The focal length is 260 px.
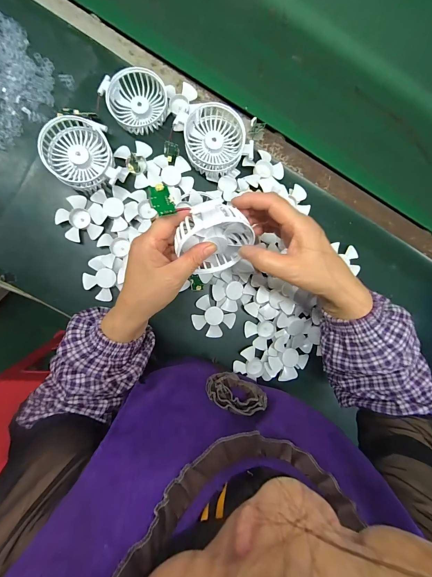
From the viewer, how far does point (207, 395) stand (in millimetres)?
297

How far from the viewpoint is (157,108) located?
0.42 meters

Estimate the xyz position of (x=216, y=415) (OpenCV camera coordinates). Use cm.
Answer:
(0.1, 13.5, 27.6)

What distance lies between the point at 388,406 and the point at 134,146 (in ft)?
1.69

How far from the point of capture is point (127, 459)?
21.4cm

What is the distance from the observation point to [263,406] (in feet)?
0.99

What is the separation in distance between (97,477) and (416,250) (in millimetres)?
555

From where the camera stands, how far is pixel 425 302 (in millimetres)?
481

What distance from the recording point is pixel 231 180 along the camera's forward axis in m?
0.43

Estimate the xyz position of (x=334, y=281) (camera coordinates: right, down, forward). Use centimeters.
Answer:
(12.5, -0.7, 27.1)

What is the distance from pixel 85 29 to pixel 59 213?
0.952 ft

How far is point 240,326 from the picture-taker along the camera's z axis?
0.44 meters

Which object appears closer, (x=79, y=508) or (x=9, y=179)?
(x=79, y=508)

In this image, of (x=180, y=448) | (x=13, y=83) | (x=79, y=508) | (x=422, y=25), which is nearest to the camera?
(x=79, y=508)

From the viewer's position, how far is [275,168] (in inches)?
16.95

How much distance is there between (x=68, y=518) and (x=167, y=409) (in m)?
0.11

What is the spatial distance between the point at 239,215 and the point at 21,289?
374 mm

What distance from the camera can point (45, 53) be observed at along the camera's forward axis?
410 millimetres

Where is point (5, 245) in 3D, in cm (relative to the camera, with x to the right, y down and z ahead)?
(-32.7, -6.7, 41.0)

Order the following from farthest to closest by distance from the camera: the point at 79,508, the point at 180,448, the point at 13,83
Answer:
the point at 13,83, the point at 180,448, the point at 79,508

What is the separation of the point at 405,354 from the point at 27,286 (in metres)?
0.53

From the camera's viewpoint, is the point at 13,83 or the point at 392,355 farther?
the point at 13,83

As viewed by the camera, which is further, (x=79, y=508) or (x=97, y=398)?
(x=97, y=398)
